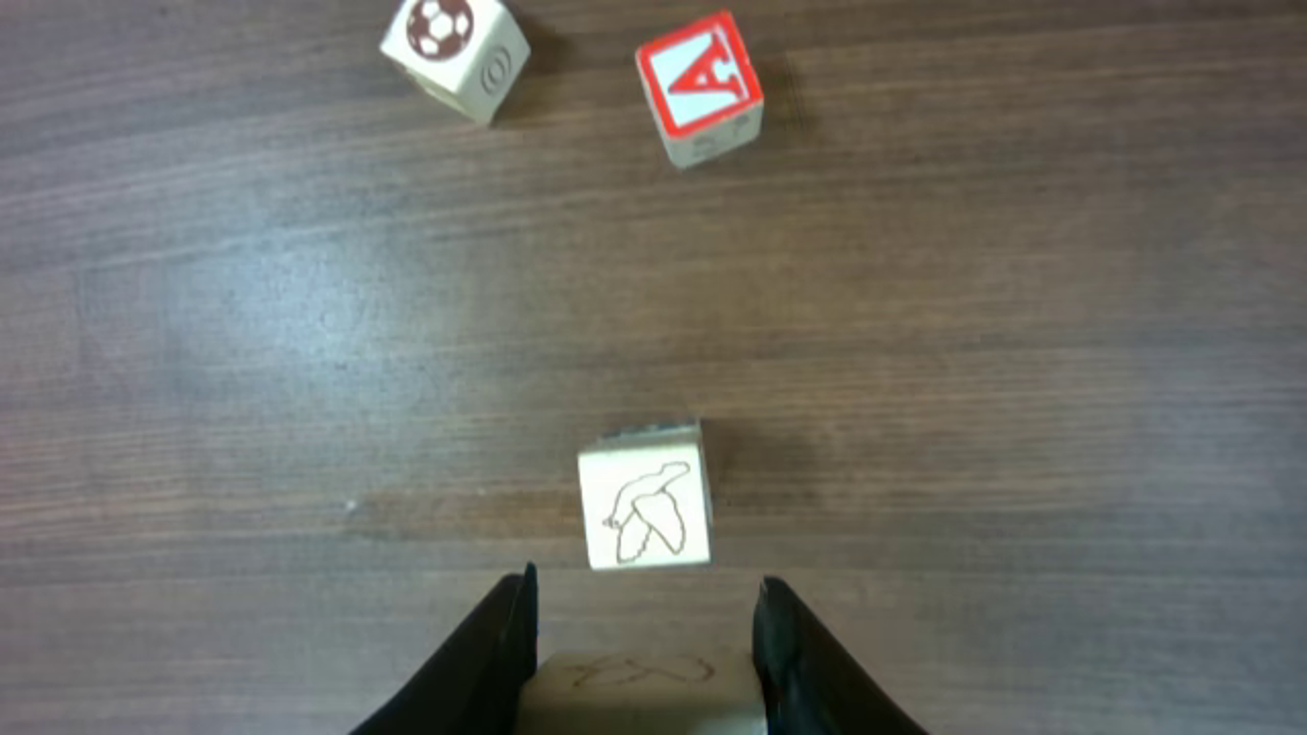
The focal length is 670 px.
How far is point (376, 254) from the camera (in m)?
0.23
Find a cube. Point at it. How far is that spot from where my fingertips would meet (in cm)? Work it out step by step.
Where the fingertips would meet: at (646, 608), depth ≈ 9.5 cm
Cube: at (697, 68), depth ≈ 19.1 cm
Forward = object depth - fingertip depth = 19.1 - 9.5 = 9.6 cm
Right of the fingertips ≈ 1.5 cm
Down from the fingertips ≈ -12.1 cm
Straight-line distance = √(forward² + right² + down²) = √(9.6² + 1.5² + (-12.1)²) = 15.5 cm
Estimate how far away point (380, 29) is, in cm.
23.4
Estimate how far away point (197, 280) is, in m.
0.24
